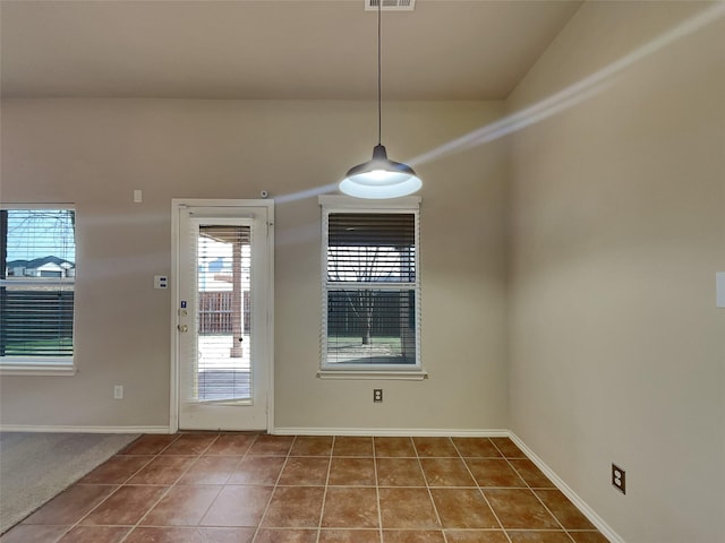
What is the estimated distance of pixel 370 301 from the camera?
3047mm

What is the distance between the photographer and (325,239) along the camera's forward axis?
3.02m

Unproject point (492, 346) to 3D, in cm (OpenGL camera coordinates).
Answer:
(117, -68, -299)

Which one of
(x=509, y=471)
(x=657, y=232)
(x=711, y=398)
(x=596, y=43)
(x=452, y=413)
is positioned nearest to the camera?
(x=711, y=398)

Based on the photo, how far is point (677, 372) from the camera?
138cm

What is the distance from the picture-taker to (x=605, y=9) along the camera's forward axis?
5.91 feet

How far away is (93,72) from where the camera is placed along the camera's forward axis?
2656 millimetres

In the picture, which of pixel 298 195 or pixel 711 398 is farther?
pixel 298 195

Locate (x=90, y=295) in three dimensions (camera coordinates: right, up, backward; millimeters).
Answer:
(-2494, -223, -3025)

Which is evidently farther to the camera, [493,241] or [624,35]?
[493,241]

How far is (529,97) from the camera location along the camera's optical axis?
263 centimetres

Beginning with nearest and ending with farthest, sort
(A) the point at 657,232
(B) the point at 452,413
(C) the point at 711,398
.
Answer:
(C) the point at 711,398 < (A) the point at 657,232 < (B) the point at 452,413

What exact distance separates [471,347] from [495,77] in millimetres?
2298

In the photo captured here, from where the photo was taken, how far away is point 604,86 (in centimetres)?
182

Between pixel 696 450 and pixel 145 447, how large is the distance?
11.5 ft

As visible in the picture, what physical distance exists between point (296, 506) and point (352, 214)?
2234 mm

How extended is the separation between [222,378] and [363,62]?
2885 mm

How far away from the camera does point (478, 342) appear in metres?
2.99

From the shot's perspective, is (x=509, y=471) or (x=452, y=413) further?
(x=452, y=413)

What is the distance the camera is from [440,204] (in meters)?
3.01

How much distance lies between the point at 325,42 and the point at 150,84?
5.36ft

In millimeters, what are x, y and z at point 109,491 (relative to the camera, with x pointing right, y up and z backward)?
(-1661, -1445, -2168)

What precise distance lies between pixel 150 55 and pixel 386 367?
310cm
